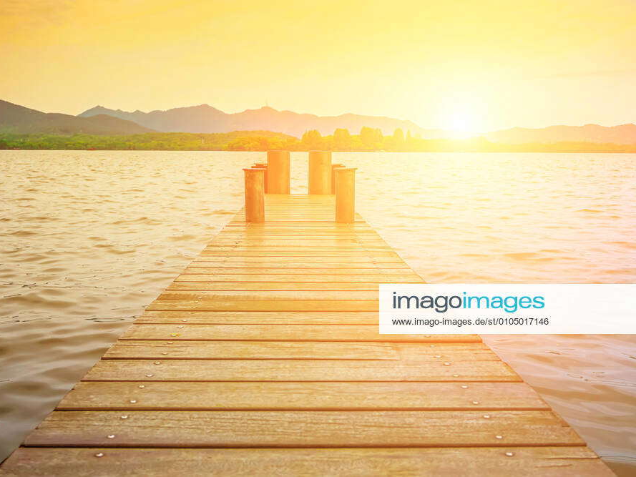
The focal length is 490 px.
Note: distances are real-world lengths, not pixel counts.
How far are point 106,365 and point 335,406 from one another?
1428mm

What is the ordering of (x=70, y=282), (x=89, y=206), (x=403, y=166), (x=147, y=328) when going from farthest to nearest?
(x=403, y=166) → (x=89, y=206) → (x=70, y=282) → (x=147, y=328)

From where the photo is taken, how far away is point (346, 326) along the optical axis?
12.1ft

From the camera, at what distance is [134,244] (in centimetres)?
1074

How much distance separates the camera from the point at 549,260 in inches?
389

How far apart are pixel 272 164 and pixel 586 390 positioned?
35.6 ft

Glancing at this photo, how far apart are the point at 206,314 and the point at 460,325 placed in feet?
6.56

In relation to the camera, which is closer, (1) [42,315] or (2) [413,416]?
(2) [413,416]

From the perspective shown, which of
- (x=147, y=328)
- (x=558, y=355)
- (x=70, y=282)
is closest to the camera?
(x=147, y=328)

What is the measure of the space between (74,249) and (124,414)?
880 cm

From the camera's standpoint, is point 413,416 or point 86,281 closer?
point 413,416

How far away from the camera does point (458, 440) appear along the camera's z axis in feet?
7.27

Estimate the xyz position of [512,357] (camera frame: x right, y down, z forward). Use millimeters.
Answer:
(1976, 1214, 5051)

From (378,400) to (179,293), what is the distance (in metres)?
2.51

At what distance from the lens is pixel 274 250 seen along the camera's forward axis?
6.45 meters

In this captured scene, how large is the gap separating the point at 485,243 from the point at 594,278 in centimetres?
354

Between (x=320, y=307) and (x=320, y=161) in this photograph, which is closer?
(x=320, y=307)

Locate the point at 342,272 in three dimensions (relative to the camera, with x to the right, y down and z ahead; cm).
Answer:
(26, 37, 539)

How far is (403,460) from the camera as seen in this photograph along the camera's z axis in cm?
207

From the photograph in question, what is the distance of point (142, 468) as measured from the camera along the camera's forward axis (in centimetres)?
201

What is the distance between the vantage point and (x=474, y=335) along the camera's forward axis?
11.7 ft

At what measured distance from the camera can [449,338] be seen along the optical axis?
138 inches

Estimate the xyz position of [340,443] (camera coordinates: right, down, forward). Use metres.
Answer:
(0.10, 0.91, 2.18)
